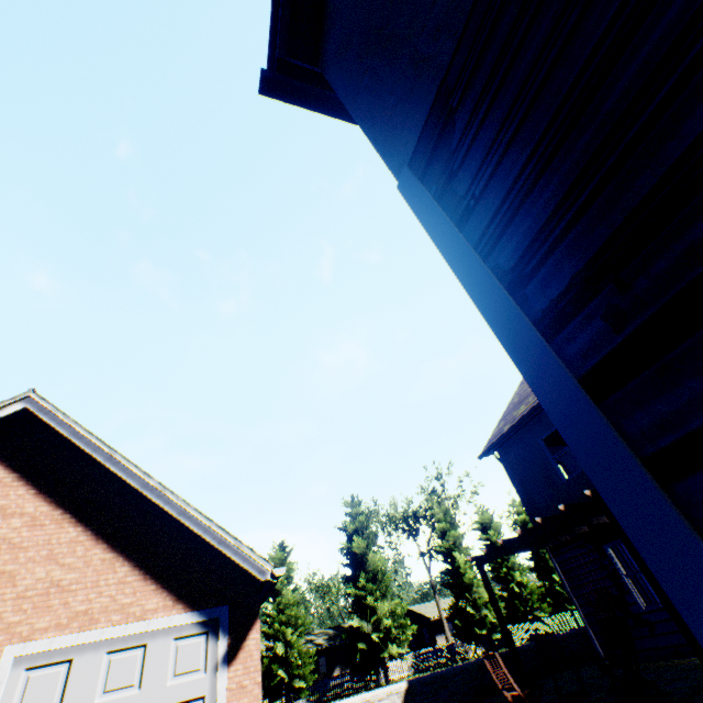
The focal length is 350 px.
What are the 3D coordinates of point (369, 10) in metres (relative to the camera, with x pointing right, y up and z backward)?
(0.14, 2.71, -2.79)

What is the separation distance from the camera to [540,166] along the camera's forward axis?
1.16 meters

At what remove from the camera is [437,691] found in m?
10.3

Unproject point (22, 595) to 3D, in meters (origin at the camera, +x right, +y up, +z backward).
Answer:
(-5.88, -4.37, -6.29)

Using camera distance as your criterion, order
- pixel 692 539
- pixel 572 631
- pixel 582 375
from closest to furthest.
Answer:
pixel 692 539
pixel 582 375
pixel 572 631

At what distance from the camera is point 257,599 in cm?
729

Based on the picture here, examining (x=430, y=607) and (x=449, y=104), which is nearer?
(x=449, y=104)

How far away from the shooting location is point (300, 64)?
4.20 meters

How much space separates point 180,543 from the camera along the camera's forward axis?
7551 mm

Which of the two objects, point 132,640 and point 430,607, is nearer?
point 132,640

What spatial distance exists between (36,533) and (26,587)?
94cm

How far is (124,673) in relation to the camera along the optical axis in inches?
238

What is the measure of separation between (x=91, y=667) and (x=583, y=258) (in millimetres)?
9095

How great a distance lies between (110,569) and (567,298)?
911cm

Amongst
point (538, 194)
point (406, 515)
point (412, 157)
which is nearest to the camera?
point (538, 194)

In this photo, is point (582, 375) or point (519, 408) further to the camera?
point (519, 408)

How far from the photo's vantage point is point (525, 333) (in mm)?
1155

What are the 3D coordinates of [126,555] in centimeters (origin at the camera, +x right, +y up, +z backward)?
(-456, -413, -713)

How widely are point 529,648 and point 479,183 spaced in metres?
15.9

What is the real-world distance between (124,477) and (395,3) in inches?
353

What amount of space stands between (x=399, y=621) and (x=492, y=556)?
2283 cm

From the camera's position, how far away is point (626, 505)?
85cm

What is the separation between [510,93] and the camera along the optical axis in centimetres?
131
